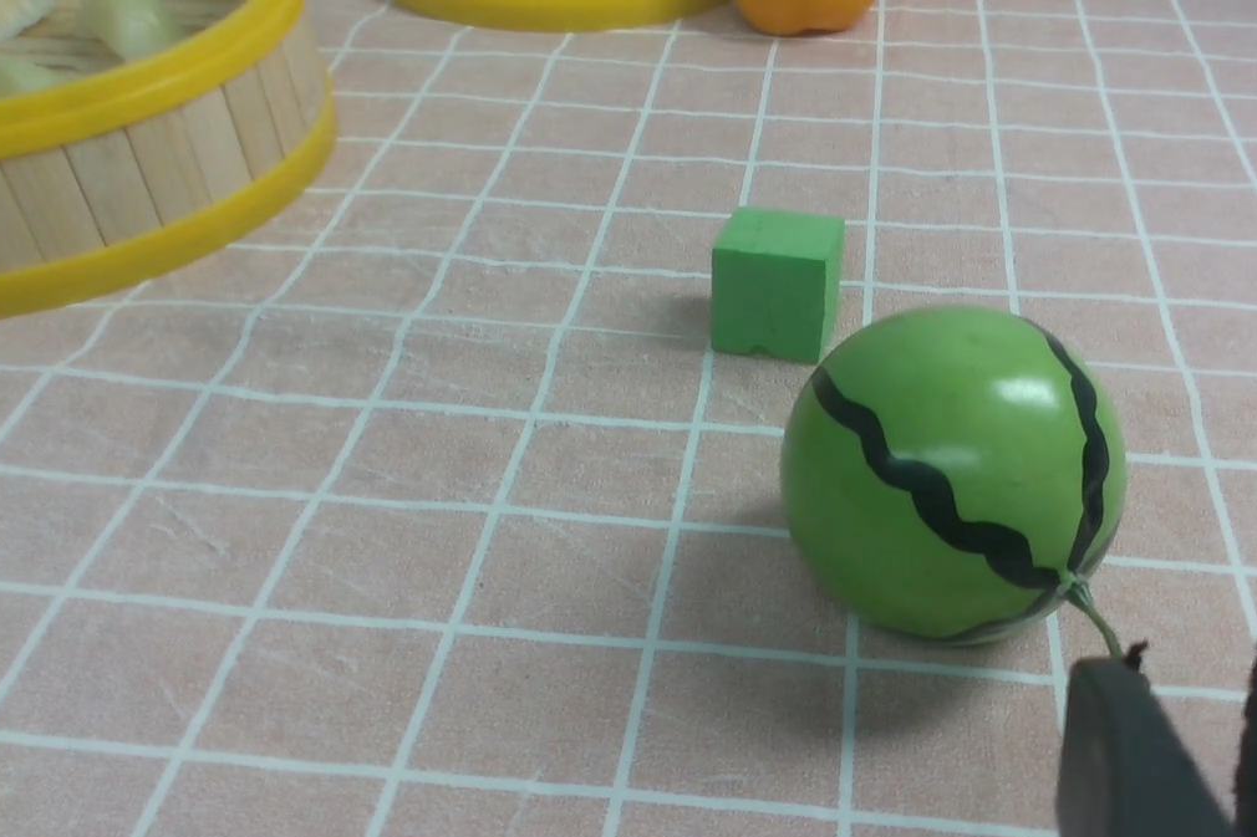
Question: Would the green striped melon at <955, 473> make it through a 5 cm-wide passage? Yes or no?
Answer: no

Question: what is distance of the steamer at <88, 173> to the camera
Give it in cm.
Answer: approx. 36 cm

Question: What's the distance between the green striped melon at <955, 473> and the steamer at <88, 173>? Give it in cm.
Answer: approx. 30 cm

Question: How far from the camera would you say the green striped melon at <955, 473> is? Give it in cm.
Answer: approx. 22 cm

